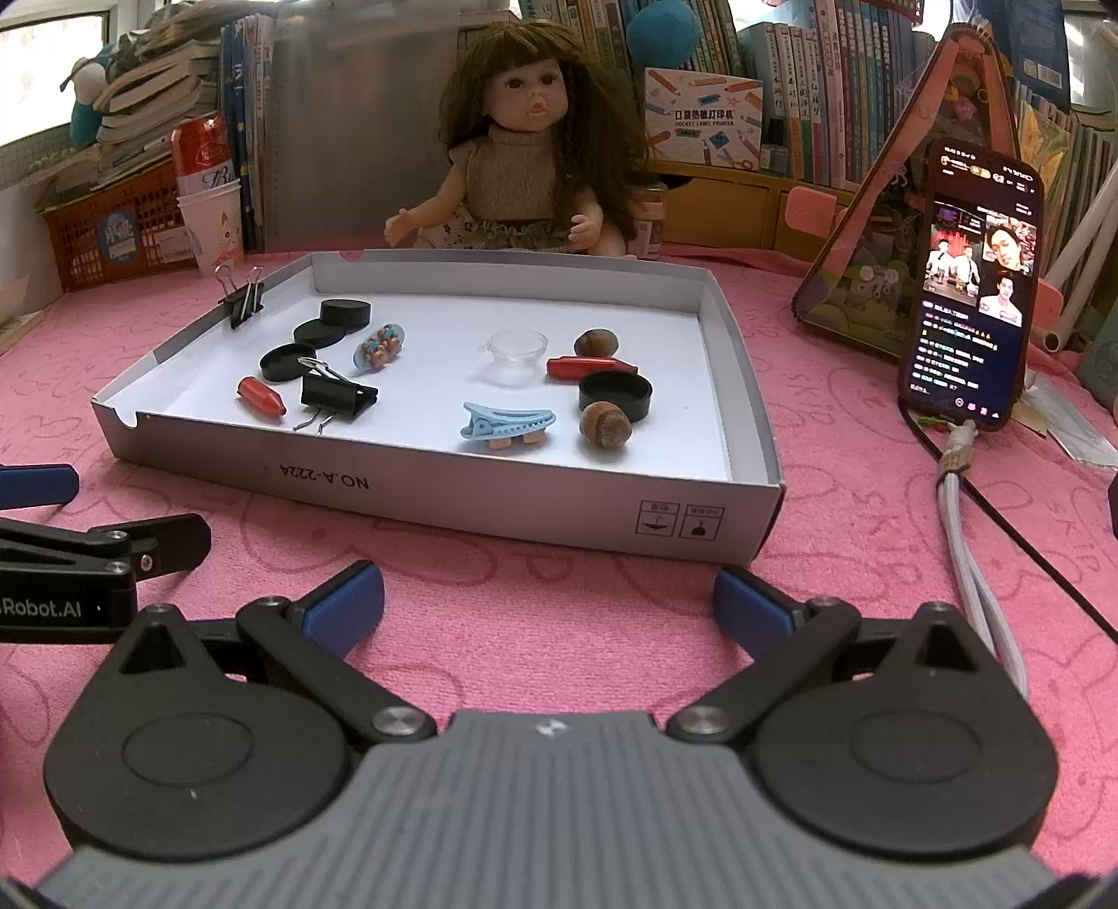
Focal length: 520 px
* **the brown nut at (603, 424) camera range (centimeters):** 20.9
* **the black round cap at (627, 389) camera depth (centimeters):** 23.6
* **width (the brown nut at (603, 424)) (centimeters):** 2.2
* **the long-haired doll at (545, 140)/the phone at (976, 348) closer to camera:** phone
